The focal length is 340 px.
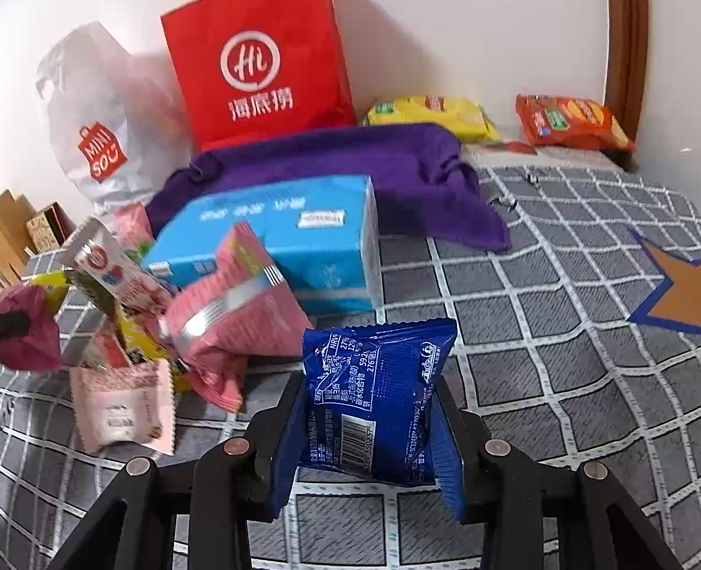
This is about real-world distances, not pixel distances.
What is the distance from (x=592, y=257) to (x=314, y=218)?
0.207 meters

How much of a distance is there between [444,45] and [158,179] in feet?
1.593

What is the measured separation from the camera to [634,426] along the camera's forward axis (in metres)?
0.111

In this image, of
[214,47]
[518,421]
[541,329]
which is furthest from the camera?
[214,47]

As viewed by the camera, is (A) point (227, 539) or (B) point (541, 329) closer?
(A) point (227, 539)

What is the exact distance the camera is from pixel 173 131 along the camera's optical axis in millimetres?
431

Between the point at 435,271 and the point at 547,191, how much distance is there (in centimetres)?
17.0

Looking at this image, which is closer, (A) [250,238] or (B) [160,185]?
(A) [250,238]

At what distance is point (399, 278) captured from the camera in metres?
0.227

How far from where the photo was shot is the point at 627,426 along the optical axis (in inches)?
4.43

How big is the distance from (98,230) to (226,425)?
4.88 inches

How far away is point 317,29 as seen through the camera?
32.0cm

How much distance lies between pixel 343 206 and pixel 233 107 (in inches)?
12.93

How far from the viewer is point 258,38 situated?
1.089ft

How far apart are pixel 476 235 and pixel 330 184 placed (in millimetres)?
114

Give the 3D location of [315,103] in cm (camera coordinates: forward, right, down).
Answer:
(39.2, -4.8, -23.5)

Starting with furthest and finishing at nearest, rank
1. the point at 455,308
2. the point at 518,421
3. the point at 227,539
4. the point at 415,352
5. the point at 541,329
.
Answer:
the point at 455,308, the point at 541,329, the point at 518,421, the point at 415,352, the point at 227,539

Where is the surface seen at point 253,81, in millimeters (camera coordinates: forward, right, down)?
(375, -131, -269)

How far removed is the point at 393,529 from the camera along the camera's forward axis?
111 mm

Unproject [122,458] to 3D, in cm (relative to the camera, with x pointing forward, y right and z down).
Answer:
(14.2, -13.3, 9.7)

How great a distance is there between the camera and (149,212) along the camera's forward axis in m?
0.323

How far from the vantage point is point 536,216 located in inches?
10.04

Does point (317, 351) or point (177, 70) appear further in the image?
point (177, 70)
